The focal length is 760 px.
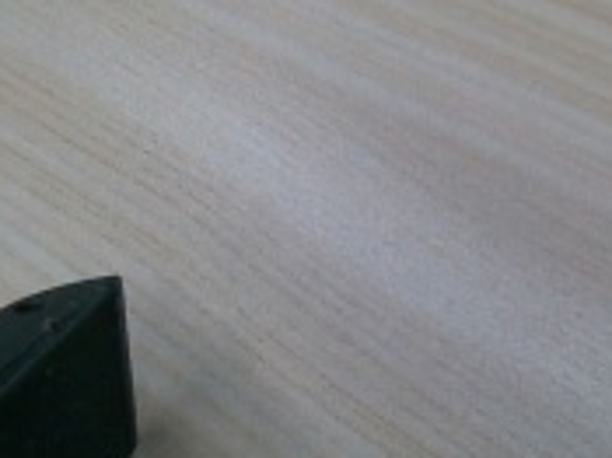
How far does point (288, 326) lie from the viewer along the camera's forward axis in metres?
0.108

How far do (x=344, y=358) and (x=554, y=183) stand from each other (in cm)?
4.1

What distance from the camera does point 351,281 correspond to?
110 millimetres

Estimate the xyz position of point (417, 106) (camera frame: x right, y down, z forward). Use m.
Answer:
(0.018, -0.020, 0.122)

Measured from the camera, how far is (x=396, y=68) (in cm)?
12.6

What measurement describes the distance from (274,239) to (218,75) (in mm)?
33

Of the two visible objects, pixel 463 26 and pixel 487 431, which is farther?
pixel 463 26

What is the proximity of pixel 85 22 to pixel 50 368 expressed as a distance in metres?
0.085

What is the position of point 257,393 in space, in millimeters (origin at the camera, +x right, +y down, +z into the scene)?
(-6, 22, 104)

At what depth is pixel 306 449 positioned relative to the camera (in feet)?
0.327

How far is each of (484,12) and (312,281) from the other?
0.057m

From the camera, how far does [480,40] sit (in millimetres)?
127

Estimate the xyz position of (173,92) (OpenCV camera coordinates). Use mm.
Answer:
(-21, -22, 130)

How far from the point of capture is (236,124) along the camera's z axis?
0.125 meters

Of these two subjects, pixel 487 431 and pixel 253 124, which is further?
pixel 253 124

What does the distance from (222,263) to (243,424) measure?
0.024m

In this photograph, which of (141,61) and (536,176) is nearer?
(536,176)

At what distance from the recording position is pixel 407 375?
102 millimetres

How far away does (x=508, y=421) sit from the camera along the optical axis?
0.097 metres

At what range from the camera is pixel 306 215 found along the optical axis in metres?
0.116

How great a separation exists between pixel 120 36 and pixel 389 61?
0.047 m
